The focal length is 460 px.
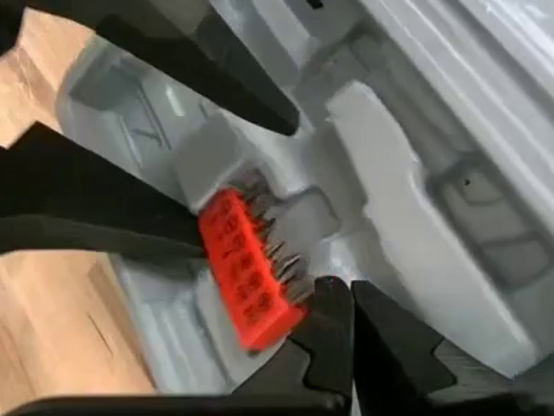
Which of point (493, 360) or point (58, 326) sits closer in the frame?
point (493, 360)

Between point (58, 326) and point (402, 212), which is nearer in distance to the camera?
point (402, 212)

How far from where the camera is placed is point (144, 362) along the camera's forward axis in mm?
180

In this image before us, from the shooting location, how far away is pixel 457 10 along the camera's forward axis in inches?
3.97

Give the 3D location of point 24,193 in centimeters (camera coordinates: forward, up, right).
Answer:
(14.0, 0.4, -7.4)

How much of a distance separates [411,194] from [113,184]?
98 mm

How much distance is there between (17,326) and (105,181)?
0.125 meters

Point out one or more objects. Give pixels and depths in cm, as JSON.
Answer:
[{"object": "red bit holder", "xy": [248, 269], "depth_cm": 13.0}]

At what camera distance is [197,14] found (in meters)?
0.107

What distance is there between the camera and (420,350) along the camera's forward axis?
6.8 cm

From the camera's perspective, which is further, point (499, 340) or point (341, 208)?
point (341, 208)

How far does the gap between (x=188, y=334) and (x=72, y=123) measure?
0.333 feet

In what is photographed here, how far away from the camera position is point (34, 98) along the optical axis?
0.825 ft

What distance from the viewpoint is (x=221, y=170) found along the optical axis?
15.0 cm

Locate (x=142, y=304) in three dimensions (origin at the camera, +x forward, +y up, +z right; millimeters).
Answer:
(150, -31, -43)

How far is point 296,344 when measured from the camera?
7.1 centimetres

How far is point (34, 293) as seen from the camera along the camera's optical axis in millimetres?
228
